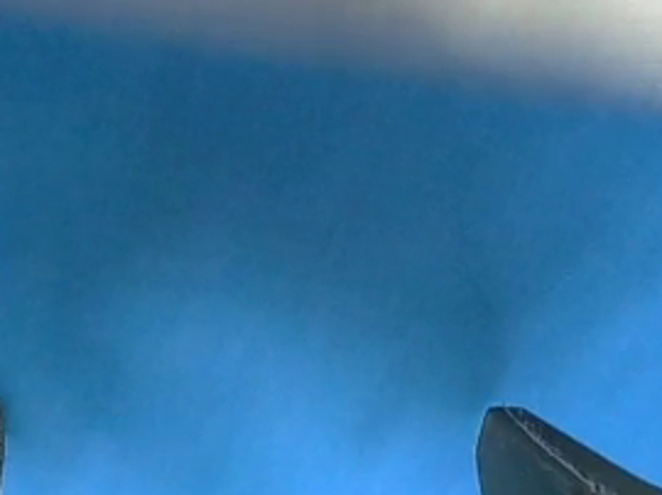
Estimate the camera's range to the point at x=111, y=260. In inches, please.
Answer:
It's roughly 5.4 in from the lens.
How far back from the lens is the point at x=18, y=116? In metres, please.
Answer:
Depth: 0.124 m.
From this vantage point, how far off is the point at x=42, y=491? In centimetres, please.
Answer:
16.2 cm, roughly.
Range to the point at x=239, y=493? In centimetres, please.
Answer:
It's roughly 17.0 cm from the lens.
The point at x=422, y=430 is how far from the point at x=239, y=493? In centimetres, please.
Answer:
Roughly 3.5 cm in a straight line.
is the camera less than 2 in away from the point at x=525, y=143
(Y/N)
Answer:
N
